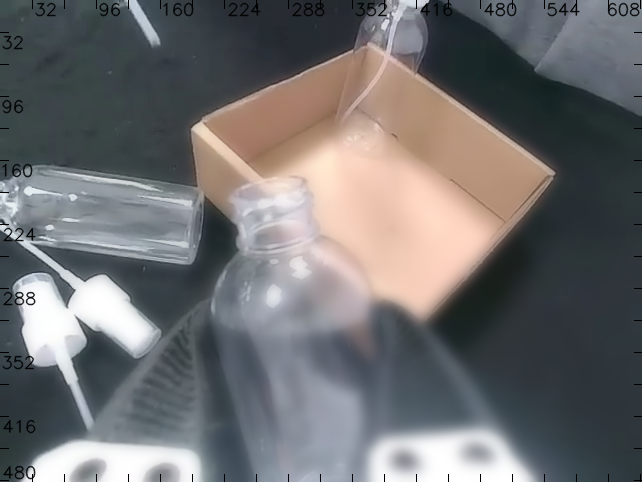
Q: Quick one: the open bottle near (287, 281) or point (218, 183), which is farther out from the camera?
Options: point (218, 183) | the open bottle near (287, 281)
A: point (218, 183)
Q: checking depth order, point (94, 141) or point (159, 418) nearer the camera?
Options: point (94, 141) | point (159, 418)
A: point (159, 418)
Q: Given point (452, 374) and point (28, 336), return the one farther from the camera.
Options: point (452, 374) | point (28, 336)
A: point (28, 336)
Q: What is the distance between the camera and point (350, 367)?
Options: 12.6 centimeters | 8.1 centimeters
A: 12.6 centimeters
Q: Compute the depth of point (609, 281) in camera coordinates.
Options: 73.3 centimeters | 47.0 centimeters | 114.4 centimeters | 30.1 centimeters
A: 30.1 centimeters
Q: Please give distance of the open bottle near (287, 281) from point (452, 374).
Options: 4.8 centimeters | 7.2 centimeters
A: 4.8 centimeters
